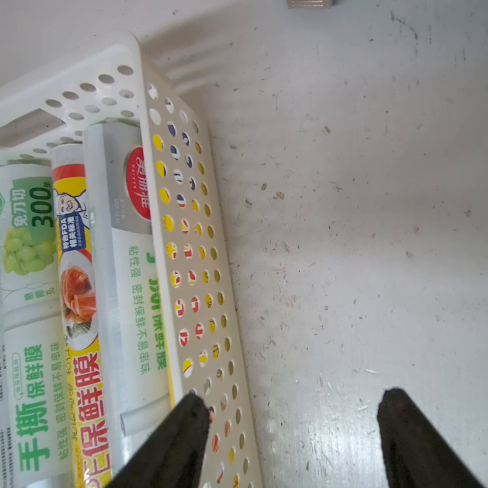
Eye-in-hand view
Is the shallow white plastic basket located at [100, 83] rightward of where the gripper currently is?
No

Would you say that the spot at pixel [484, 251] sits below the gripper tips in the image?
No

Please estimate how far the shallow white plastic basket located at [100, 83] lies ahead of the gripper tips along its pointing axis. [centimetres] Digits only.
14

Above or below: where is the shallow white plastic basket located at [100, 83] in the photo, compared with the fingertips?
Above

